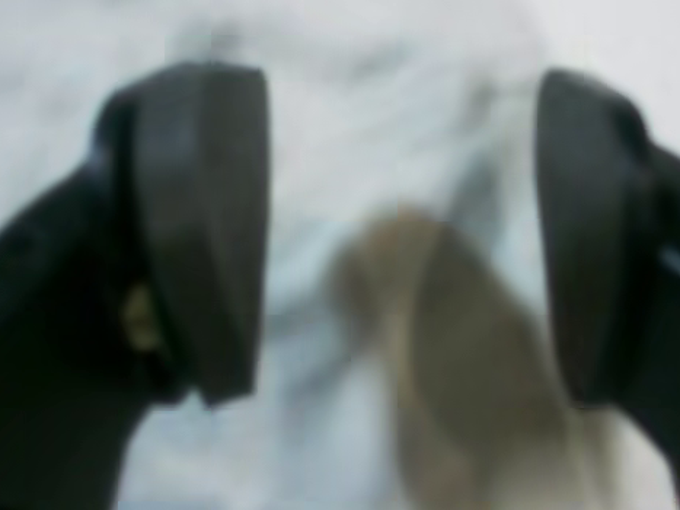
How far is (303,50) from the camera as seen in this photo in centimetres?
15.2

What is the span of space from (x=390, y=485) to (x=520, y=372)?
3.0cm

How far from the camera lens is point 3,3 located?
171 millimetres

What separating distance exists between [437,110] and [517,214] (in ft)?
0.079

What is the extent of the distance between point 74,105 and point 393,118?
67 mm

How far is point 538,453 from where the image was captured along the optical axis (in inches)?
5.45

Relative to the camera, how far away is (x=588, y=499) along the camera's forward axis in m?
0.136

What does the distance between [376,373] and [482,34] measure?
0.065 meters

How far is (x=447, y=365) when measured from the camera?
0.142m

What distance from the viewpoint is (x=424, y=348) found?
0.144 meters

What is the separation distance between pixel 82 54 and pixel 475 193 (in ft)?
0.284

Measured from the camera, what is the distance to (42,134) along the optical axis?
168 millimetres

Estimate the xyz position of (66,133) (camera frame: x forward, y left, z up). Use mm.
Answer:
(166, 55, 25)

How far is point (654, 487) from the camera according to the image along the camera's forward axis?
0.132 m

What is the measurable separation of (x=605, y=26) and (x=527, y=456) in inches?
3.03

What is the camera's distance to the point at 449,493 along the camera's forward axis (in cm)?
14.1

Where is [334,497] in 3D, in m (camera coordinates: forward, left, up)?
(0.146, 0.001, -0.042)

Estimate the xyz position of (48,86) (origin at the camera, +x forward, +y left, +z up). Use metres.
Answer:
(0.168, 0.060, 0.035)
